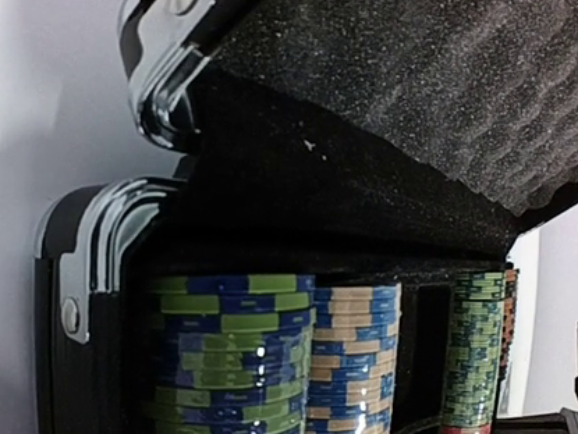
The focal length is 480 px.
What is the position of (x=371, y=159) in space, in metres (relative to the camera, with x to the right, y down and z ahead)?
(0.022, -0.015, 0.124)

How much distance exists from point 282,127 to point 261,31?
0.021 meters

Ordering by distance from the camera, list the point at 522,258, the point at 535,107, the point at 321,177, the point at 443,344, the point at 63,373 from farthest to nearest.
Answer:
the point at 522,258 → the point at 443,344 → the point at 535,107 → the point at 321,177 → the point at 63,373

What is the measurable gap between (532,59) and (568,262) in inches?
26.09

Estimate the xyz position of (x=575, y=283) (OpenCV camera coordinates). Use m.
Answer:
(0.450, 0.095, 0.646)

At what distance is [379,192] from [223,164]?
0.190ft

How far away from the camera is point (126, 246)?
7.2cm

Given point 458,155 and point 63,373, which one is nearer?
point 63,373

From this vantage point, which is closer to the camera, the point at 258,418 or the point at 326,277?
the point at 258,418

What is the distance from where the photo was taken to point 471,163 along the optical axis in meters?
0.174

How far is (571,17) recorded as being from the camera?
4.17 inches

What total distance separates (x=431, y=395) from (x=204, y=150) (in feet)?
0.673

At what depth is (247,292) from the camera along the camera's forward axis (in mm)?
80

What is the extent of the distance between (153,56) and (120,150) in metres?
0.053

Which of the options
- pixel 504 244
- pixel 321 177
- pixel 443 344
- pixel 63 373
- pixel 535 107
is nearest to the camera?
pixel 63 373

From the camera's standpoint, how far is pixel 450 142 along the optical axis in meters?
0.150

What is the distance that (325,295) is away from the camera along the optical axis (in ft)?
0.369

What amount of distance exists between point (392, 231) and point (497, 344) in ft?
0.457

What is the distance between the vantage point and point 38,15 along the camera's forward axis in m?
0.092

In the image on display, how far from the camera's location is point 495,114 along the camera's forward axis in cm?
14.4

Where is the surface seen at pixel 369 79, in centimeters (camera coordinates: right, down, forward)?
(1.9, -3.1, 10.4)

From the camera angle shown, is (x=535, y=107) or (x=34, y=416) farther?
(x=535, y=107)

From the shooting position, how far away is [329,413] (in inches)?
4.33
